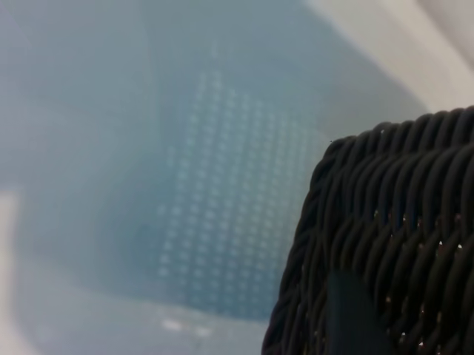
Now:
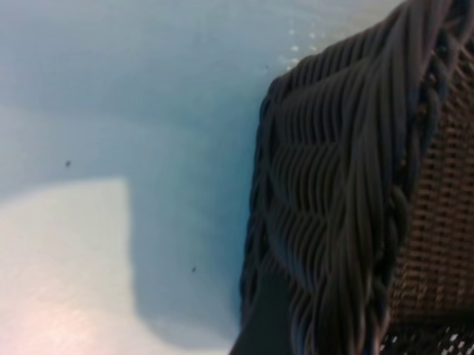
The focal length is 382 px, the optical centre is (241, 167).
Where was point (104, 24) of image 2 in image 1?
[175, 125]
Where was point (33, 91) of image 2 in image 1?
[127, 160]
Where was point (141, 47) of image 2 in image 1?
[193, 142]
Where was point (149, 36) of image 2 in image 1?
[199, 136]
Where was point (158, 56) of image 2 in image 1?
[202, 149]
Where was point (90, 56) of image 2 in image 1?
[164, 143]
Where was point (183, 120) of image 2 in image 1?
[210, 194]
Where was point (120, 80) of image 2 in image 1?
[177, 161]
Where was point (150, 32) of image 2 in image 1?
[200, 134]
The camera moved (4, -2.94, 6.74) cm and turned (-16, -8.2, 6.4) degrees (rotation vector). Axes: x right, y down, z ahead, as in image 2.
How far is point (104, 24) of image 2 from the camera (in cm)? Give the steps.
Match in image 1: (175, 125)
Lens distortion: small
With the camera's turn undone = (175, 125) rotated by (16, 8.2, -6.4) degrees = (217, 17)
Parallax in x = 217 - 104 = 113 px
Pixels from centre = 217 - 241 = -24 px
Depth = (focal length × move right - pixels from centre × move ahead) / parallax = (382 × 4 - (-24) × 6.74) / 113 = (1528 - (-161.76)) / 113 = 1689.76 / 113 = 15.0 cm
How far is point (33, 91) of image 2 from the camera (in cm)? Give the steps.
Match in image 1: (127, 160)
Lens distortion: small
With the camera's turn undone = (127, 160) rotated by (16, 8.2, -6.4) degrees = (175, 62)
Parallax in x = 175 - 33 = 142 px
Pixels from centre = 175 - 241 = -66 px
Depth = (focal length × move right - pixels from centre × move ahead) / parallax = (382 × 4 - (-66) × 6.74) / 142 = (1528 - (-444.84)) / 142 = 1972.84 / 142 = 13.9 cm
